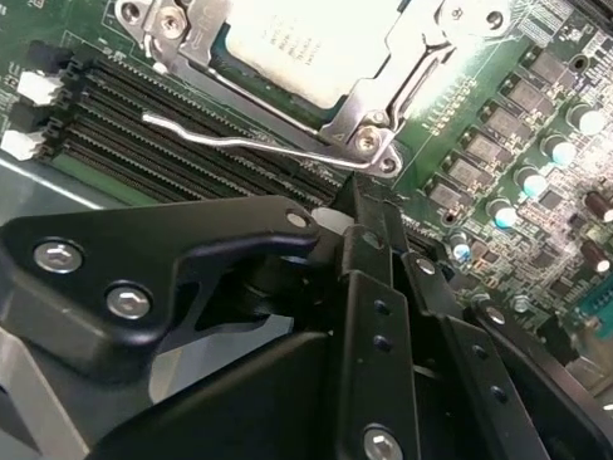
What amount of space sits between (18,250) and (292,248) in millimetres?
51

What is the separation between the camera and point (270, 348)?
81 mm

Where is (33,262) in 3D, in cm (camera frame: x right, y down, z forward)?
(-3.7, 0.4, 6.9)

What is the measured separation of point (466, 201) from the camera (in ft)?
0.58

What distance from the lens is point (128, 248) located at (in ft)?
0.26

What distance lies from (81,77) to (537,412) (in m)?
0.15

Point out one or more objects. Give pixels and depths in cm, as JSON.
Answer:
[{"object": "cover", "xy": [190, 13], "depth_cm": 14.4}, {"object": "cpu", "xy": [309, 15], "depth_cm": 14.2}, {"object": "thin metal lever", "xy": [254, 141], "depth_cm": 16.7}]

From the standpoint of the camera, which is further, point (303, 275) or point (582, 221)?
point (582, 221)

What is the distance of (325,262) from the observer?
0.368ft

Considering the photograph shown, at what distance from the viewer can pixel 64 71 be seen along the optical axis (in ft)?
0.49

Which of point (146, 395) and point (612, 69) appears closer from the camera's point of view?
point (146, 395)

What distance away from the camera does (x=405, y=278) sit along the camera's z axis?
0.382 feet

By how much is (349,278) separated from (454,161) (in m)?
0.09

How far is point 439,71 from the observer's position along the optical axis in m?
0.15

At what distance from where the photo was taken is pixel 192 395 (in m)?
0.07

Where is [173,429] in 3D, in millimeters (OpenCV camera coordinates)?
(-16, 24, 60)

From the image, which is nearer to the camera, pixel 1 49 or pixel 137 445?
pixel 137 445

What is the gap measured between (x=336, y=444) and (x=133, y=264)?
0.133ft
